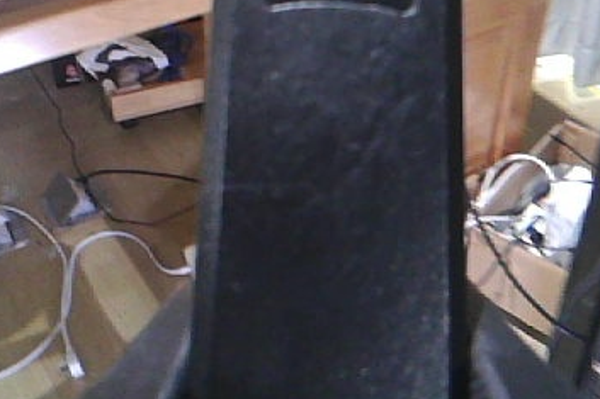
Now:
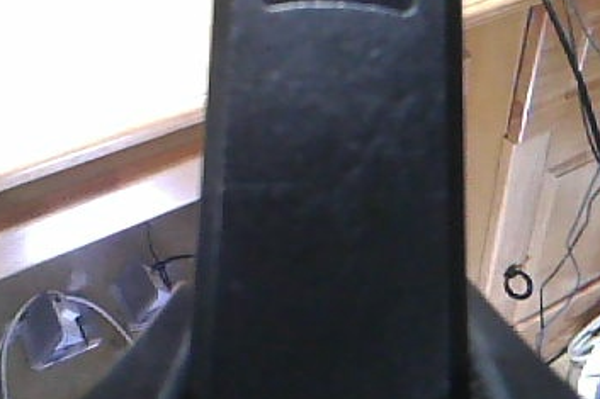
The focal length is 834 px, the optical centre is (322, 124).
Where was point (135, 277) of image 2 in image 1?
[61, 190]
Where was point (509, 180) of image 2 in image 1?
hidden
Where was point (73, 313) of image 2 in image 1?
[3, 218]
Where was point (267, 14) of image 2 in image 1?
moved
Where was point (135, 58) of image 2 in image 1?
out of view
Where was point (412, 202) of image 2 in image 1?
moved
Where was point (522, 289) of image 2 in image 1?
hidden
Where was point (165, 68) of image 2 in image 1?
out of view
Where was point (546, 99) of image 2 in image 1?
out of view
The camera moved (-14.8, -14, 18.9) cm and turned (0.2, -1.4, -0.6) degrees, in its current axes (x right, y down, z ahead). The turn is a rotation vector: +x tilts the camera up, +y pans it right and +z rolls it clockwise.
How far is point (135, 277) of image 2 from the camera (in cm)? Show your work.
Match in image 1: (61, 190)
Lens distortion: small
Corrected for the turn = (61, 190) rotated by (-0.2, 1.4, 0.6) degrees = (82, 190)
Disparity in y = 190 - 277 = -87 px
Pixels from centre = 190 - 124 = 66 px
Depth = (focal length · move down - pixels from centre · move ahead) / disparity = (834 · (-14) - 66 · 18.9) / (-87) = (-11676 - 1247.4) / (-87) = -12923.4 / (-87) = 148.5 cm
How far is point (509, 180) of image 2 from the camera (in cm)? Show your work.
Match in image 1: hidden, so can't triangulate
Estimated depth ≈ 102.5 cm
